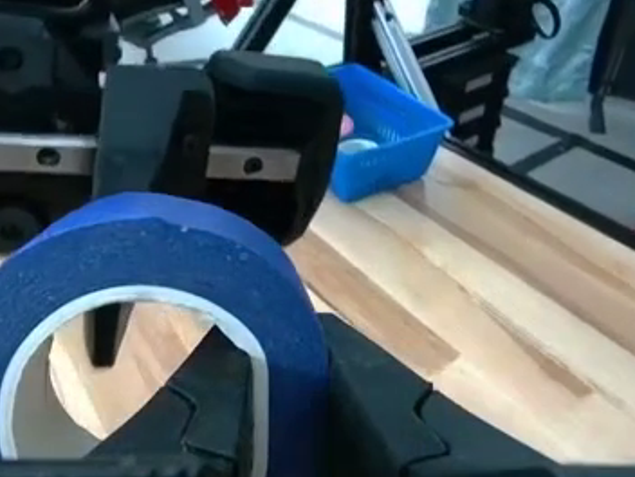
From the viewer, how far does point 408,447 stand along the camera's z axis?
64 mm

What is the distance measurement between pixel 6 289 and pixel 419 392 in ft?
0.19

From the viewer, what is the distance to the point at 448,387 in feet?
1.24

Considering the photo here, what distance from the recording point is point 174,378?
0.08 meters

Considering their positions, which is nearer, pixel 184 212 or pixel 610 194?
pixel 184 212

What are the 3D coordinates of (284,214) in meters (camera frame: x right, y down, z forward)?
(-0.011, -0.008, 0.191)

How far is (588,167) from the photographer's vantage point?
6.726ft

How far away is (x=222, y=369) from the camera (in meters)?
0.08

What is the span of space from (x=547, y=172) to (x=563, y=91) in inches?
19.26

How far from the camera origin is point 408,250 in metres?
0.48

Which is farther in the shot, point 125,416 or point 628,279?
point 628,279

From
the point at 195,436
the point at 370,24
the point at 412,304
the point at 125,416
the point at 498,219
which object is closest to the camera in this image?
the point at 195,436

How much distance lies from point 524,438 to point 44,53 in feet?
1.06

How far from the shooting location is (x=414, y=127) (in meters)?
0.57

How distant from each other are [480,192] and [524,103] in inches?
79.87

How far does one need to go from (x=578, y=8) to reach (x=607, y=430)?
2.06 metres

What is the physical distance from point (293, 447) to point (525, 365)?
0.34 meters

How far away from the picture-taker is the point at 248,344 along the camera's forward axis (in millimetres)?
81

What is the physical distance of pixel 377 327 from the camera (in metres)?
0.41

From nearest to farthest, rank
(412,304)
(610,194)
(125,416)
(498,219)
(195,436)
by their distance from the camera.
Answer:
1. (195,436)
2. (125,416)
3. (412,304)
4. (498,219)
5. (610,194)

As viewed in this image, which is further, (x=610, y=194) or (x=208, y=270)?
(x=610, y=194)

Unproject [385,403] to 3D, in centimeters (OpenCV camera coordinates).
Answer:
(0.8, 2.0, 7.3)

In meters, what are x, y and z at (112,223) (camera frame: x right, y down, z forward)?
(-0.027, -0.002, 0.074)
